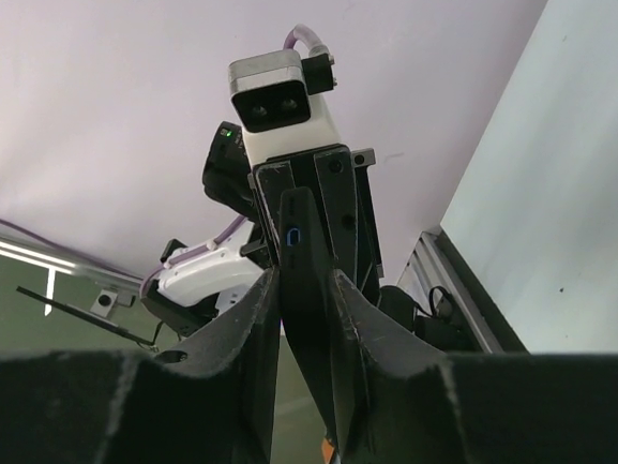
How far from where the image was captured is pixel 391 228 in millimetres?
831

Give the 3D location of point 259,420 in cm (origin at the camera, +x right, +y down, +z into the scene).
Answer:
(-0.9, 3.5, 7.8)

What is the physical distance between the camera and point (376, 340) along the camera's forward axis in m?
0.083

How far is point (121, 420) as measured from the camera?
3.1 cm

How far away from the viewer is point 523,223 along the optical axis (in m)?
0.515

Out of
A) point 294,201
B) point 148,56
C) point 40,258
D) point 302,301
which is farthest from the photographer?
point 40,258

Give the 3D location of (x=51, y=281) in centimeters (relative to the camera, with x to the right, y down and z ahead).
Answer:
(-54.6, 10.5, 87.9)

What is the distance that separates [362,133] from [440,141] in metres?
0.142

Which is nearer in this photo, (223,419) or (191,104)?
(223,419)

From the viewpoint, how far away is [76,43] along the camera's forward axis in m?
0.701

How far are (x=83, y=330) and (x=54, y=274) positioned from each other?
137 millimetres

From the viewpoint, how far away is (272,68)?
0.747 ft

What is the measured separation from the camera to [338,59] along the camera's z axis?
706mm

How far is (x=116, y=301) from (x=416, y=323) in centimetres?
64.7

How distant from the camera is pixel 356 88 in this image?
2.377 ft

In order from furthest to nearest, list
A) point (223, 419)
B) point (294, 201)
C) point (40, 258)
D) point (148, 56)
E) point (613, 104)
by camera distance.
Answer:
point (40, 258), point (148, 56), point (613, 104), point (294, 201), point (223, 419)

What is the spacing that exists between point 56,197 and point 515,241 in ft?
2.688

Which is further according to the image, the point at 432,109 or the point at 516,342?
the point at 432,109

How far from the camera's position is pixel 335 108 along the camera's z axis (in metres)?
0.741

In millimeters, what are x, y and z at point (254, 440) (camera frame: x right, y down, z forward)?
(-10, 37, 73)

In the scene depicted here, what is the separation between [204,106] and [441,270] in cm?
49.8

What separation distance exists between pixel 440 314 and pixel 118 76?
67.0cm
